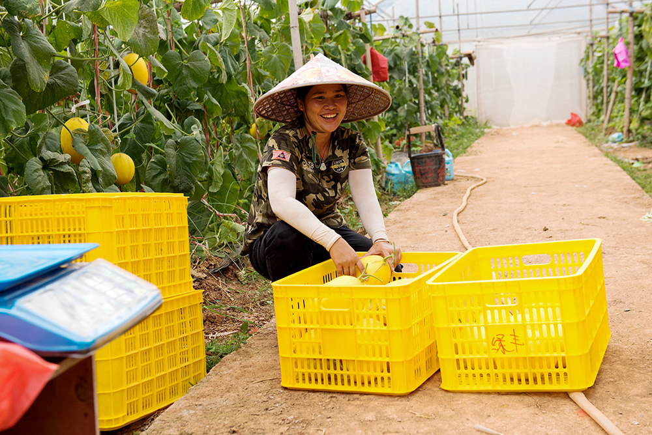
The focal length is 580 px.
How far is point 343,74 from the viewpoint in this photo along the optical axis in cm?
213

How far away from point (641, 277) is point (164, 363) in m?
2.14

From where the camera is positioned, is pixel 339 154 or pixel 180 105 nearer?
pixel 339 154

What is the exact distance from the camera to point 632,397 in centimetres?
157

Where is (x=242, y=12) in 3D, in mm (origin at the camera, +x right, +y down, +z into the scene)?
(-473, -1157, 3295)

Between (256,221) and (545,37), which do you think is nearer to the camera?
(256,221)

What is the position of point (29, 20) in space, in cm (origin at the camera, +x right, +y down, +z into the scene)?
(-101, -67, 199)

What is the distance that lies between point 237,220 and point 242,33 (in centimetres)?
118

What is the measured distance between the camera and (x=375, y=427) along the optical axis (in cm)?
152

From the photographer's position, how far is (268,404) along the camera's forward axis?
1712 mm

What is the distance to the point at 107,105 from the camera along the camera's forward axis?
295 cm

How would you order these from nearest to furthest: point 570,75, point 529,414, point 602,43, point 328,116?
point 529,414 < point 328,116 < point 602,43 < point 570,75

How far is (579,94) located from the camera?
18781 mm

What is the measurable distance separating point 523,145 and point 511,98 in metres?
8.76

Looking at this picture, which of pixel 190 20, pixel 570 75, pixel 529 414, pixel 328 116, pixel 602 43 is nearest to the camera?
pixel 529 414

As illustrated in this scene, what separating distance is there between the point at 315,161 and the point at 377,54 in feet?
13.2

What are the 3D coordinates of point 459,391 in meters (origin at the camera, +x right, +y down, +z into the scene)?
(0.39, 0.50, 1.68)

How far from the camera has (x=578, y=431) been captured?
4.66 feet

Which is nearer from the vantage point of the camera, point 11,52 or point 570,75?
point 11,52

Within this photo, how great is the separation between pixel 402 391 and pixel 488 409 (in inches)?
9.6

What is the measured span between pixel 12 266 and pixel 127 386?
105 cm

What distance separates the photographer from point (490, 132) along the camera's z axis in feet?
53.2

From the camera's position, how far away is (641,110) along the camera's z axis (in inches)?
353
